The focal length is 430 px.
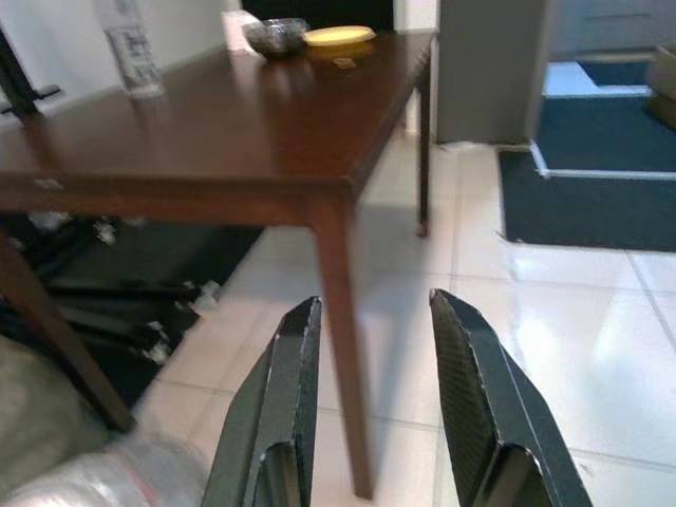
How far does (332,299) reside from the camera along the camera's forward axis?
54.8 centimetres

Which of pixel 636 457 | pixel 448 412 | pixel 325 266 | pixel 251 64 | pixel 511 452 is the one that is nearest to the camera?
pixel 511 452

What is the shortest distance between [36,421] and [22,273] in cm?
24.9

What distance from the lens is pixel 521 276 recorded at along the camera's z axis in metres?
1.33

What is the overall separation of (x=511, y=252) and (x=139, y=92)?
3.850 ft

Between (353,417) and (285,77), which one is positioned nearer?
(353,417)

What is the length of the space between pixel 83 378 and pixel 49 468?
7.38 inches

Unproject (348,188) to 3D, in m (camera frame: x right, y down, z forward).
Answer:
(0.007, -0.069, 0.449)

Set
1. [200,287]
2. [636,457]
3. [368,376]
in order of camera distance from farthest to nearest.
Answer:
[200,287], [636,457], [368,376]

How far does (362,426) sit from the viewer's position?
2.269ft

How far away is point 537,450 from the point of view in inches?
2.52

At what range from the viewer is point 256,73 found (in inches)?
36.88

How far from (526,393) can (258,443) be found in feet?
0.15

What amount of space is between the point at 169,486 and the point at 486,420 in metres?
0.90

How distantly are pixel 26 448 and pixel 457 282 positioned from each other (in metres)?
1.10

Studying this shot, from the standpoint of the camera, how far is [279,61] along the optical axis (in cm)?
103.9

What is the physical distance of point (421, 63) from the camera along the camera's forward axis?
0.90 metres

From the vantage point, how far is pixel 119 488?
25.46 inches

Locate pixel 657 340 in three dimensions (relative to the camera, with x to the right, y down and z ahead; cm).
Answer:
(78.9, 21.4, 107.5)

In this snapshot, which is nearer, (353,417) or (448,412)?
(448,412)

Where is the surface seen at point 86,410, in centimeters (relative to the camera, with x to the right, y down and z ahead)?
(-52.0, 31.7, 88.1)

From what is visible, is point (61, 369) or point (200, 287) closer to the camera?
point (61, 369)

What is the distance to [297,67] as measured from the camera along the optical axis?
95.8 centimetres
